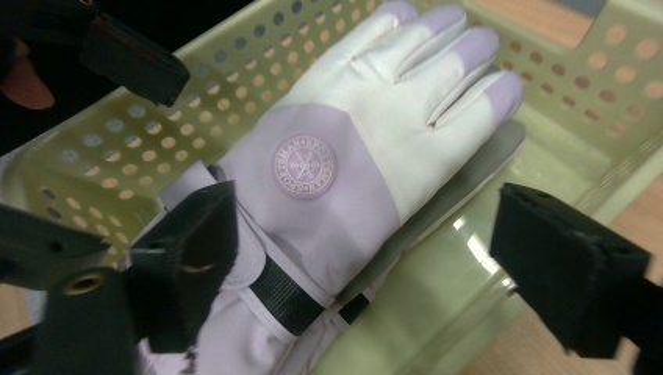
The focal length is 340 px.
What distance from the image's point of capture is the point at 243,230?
0.145 m

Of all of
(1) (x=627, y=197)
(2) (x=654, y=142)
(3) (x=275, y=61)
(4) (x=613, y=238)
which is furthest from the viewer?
(3) (x=275, y=61)

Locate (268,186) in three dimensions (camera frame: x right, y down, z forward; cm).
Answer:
(-2.8, 0.0, 15.4)

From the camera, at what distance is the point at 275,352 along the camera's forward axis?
134 millimetres

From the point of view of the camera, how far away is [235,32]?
208 millimetres

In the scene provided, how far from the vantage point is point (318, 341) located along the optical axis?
16.6 cm

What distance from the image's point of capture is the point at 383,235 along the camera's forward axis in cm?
14.7

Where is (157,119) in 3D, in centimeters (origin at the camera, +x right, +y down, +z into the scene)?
(-10.9, -4.3, 21.3)

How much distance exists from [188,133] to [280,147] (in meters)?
0.108

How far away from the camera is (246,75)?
0.232 meters

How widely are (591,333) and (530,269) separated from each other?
1.8 cm

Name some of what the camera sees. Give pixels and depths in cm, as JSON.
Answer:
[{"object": "glove", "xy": [352, 147], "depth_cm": 15.8}]

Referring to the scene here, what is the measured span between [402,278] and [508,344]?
0.202 feet

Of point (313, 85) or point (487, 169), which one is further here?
point (487, 169)

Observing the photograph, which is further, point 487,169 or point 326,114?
point 487,169

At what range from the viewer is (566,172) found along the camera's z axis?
209 mm

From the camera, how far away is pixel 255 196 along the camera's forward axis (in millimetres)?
154

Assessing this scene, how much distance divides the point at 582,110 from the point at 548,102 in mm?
21
